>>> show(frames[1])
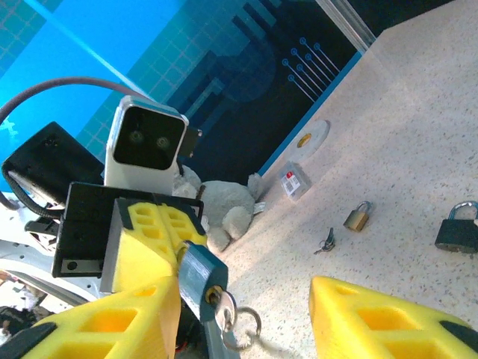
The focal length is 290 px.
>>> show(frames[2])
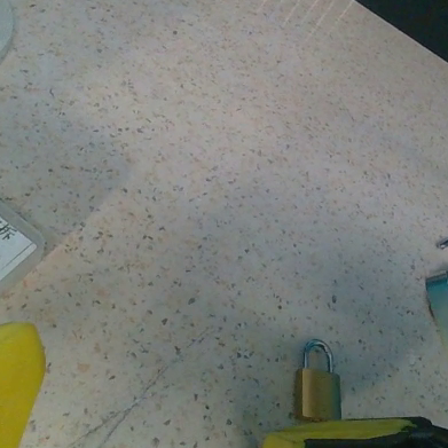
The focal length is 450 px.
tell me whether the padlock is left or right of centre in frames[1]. right
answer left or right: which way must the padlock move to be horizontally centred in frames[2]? left
